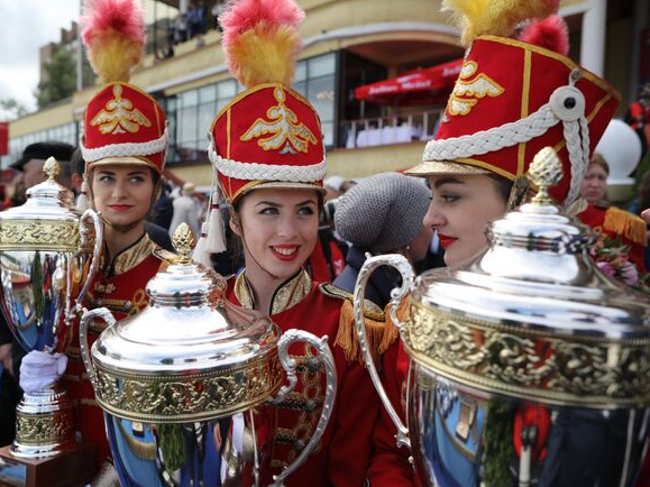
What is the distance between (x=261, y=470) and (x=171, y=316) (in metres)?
0.43

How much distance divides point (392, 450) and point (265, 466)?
0.36 metres

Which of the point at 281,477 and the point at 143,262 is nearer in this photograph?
the point at 281,477

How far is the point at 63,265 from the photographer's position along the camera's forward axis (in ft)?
5.33

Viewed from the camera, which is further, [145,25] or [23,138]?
[23,138]

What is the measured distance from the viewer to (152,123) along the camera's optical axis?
224 cm

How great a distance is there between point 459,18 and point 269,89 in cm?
60

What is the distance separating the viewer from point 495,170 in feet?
4.09

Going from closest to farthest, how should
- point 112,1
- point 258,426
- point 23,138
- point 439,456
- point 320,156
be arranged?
1. point 439,456
2. point 258,426
3. point 320,156
4. point 112,1
5. point 23,138

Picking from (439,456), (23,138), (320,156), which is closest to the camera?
(439,456)

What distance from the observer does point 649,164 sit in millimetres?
4994

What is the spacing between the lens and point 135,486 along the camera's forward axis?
1034 mm

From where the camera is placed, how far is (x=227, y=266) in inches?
134

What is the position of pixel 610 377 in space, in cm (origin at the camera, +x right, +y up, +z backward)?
(39, -18, -69)

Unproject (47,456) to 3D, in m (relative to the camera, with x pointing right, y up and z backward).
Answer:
(-0.88, -0.67, -1.59)

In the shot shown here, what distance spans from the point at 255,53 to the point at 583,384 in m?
1.34

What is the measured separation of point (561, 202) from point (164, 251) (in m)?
1.59

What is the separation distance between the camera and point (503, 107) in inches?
49.2

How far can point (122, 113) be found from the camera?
216 centimetres

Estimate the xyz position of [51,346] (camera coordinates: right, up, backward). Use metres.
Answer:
(-0.94, -0.35, -1.73)

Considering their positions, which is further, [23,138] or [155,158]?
[23,138]

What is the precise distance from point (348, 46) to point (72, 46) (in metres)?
33.0

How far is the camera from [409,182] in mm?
2547
